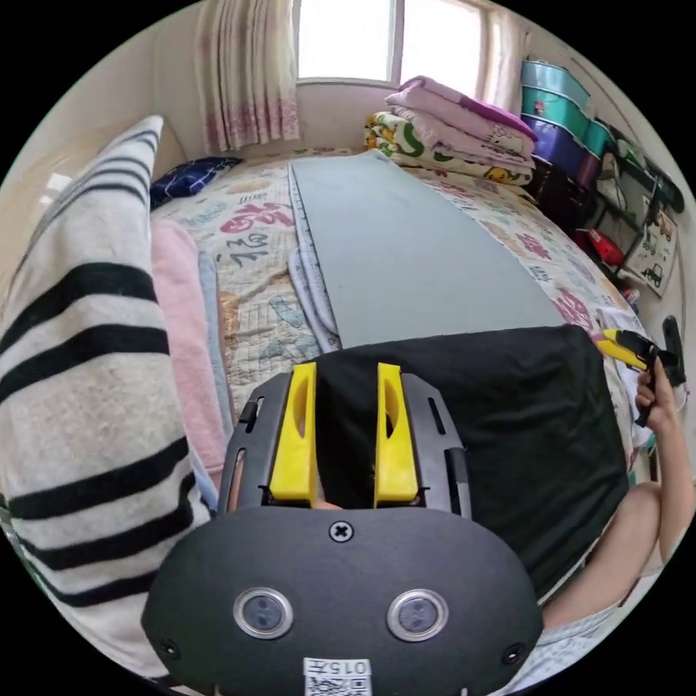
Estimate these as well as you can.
**Question:** Determine whether the spot at [190, 360] is positioned at a distance of less than 15 inches from the camera.
a. No
b. Yes
**Answer:** b.

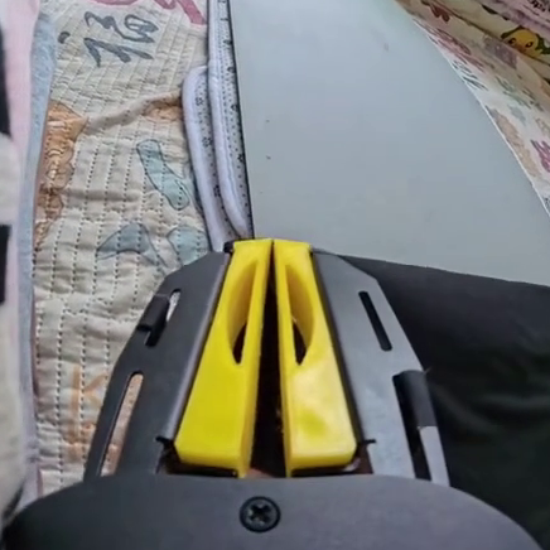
**Question:** Determine whether the spot at [88, 33] is positioned at a distance of less than 10 inches from the camera.
a. No
b. Yes
**Answer:** a.

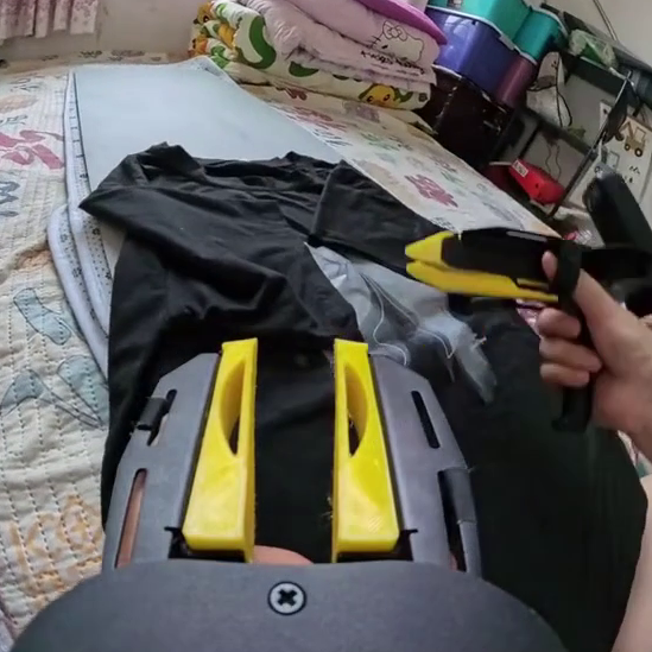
**Question:** Determine whether the spot at [204, 86] is positioned at a distance of less than 24 inches from the camera.
a. Yes
b. No
**Answer:** b.

